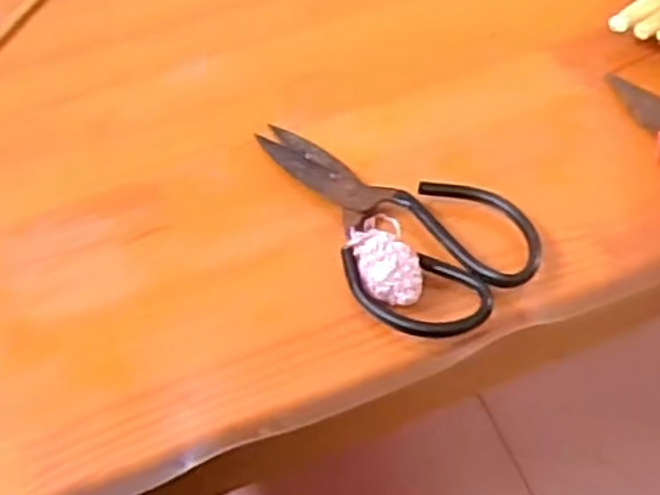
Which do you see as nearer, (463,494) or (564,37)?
(564,37)

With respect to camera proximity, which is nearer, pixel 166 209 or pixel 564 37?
pixel 166 209

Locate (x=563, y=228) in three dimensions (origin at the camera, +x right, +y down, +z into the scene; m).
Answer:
(0.136, -0.012, 0.485)

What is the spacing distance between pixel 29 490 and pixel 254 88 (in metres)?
0.30

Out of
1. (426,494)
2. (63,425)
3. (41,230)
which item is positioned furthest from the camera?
(426,494)

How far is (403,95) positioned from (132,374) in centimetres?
26.3

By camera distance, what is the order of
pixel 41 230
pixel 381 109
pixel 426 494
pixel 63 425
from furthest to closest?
pixel 426 494
pixel 381 109
pixel 41 230
pixel 63 425

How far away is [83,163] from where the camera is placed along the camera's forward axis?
53.2cm

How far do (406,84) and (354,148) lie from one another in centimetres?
7.7

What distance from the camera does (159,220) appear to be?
507 mm

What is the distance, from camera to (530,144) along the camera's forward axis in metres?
0.53

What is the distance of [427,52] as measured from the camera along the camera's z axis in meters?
0.59

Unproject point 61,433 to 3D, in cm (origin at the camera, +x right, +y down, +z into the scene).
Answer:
(-13.9, 9.5, 43.2)

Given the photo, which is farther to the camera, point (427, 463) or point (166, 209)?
point (427, 463)

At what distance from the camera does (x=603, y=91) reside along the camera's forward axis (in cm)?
54.6

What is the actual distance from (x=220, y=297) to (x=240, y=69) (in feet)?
0.65

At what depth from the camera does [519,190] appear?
50.5 cm

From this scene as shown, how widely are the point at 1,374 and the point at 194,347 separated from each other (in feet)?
0.34

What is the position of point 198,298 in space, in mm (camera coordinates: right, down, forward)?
(-75, 29, 474)

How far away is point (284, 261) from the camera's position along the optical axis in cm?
48.5

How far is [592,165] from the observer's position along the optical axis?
512 millimetres

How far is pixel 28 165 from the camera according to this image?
540 mm

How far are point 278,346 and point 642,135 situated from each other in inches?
10.33
